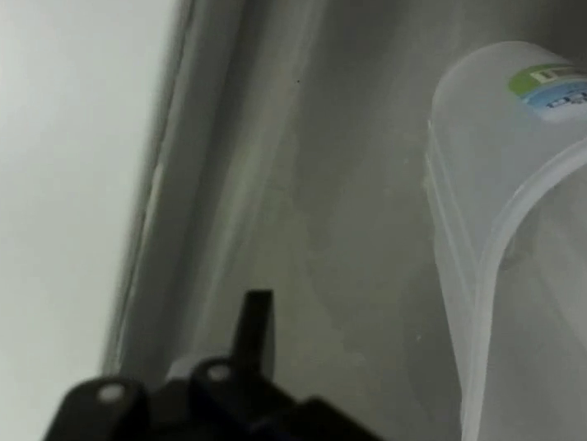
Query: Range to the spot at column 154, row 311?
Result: 0.33 m.
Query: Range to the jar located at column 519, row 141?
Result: 0.19 m.
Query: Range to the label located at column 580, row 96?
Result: 0.20 m.
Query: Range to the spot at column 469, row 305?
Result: 0.18 m.
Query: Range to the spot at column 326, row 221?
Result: 0.37 m.
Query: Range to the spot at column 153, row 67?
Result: 0.21 m.
